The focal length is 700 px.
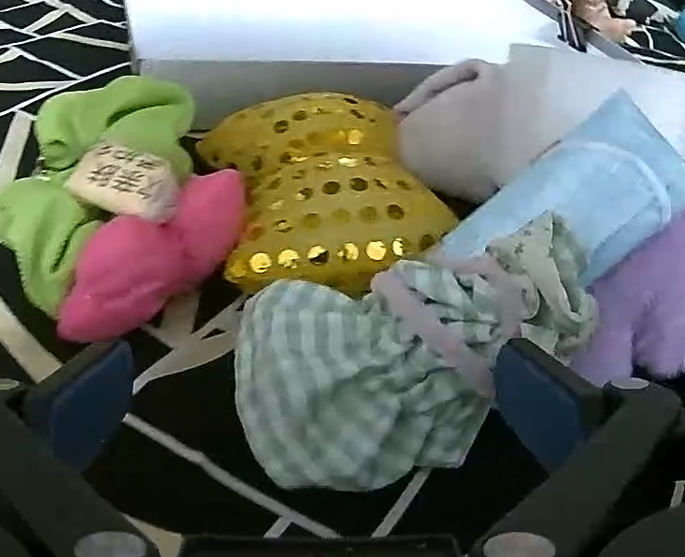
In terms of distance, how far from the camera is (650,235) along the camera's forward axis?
188 millimetres

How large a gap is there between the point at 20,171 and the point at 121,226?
0.122 meters

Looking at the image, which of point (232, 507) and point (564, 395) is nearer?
point (564, 395)

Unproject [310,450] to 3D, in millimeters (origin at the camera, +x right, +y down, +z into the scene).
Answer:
(-7, 42, 165)

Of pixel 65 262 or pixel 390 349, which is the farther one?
pixel 65 262

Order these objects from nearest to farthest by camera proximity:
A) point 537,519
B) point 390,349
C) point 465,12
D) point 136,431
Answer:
point 537,519, point 390,349, point 136,431, point 465,12

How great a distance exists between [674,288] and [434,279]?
8.5 cm

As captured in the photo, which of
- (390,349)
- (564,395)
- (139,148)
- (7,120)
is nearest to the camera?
(564,395)

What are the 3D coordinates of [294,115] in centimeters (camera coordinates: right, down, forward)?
(-1.8, -6.3, 26.4)

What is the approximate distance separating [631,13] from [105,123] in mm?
561

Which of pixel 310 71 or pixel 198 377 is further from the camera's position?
pixel 310 71

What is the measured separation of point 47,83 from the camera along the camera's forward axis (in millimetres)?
340

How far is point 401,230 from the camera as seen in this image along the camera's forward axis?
22.3 centimetres

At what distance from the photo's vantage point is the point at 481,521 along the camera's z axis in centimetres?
18.1

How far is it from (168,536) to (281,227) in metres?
0.107

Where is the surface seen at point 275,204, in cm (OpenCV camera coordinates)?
(-2.2, -2.5, 23.2)

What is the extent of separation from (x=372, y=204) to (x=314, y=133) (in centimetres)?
4.8

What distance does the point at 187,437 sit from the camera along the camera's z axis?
7.36 inches

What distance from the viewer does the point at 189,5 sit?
44.7cm

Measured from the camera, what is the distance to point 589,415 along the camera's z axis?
10.3 cm

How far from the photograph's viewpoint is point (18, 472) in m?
0.071

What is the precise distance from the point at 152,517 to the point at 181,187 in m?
0.101

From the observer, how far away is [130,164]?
20.0 centimetres
